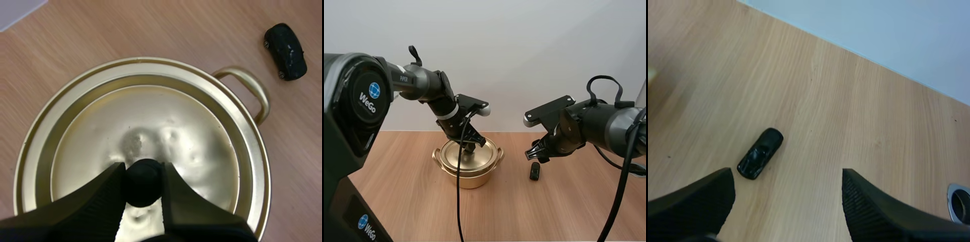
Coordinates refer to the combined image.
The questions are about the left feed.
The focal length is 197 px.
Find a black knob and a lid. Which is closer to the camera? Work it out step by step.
Black knob: pixel (143, 184), depth ≈ 11.4 cm
Lid: pixel (151, 121), depth ≈ 14.9 cm
Compare the depths: 11.4 < 14.9
Closer: black knob
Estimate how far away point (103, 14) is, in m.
0.242
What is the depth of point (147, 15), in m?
0.244
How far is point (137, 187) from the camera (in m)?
0.115
